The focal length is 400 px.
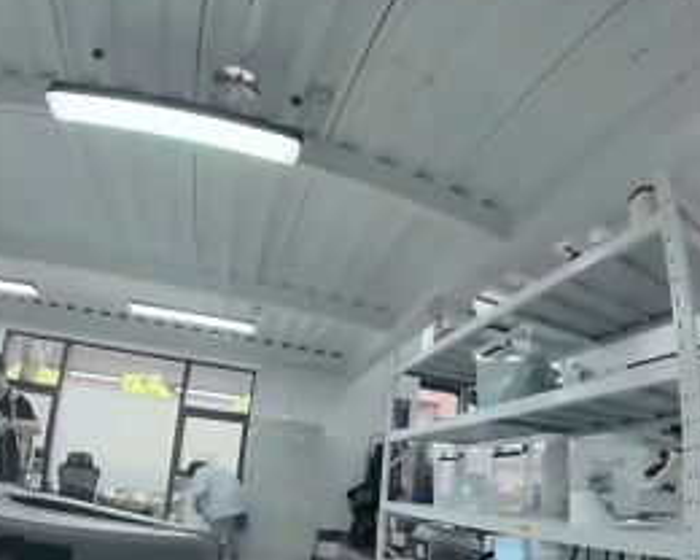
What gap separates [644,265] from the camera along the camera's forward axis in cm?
109.6

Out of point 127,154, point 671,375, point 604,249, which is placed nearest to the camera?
point 671,375

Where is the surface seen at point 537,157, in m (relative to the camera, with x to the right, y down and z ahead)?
(0.994, -0.728, 2.165)

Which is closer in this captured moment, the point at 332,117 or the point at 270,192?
the point at 332,117

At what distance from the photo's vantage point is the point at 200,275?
12.480 feet

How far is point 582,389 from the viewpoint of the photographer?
3.220ft

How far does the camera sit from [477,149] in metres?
2.21

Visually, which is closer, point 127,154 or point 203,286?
point 127,154

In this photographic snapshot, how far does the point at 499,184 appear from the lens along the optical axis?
2.42m

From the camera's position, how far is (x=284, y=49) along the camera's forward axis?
1888 millimetres

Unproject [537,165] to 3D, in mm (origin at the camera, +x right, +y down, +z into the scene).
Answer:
(1019, -697, 2214)

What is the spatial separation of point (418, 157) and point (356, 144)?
347 mm

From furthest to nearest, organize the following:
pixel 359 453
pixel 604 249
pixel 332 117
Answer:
pixel 359 453 > pixel 332 117 > pixel 604 249

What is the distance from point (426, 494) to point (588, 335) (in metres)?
4.15

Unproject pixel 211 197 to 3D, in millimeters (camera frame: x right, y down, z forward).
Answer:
(-941, -573, 2915)

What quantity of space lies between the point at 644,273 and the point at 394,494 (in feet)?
14.85

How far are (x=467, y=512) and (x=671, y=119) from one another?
1.95m

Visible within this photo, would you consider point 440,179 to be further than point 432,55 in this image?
Yes

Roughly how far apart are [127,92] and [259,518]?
4.33 meters

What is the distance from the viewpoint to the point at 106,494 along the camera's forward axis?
4048 mm

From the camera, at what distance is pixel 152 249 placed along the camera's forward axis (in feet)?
11.72

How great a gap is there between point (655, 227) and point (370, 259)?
2.59 m

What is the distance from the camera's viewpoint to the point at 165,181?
278.7 cm
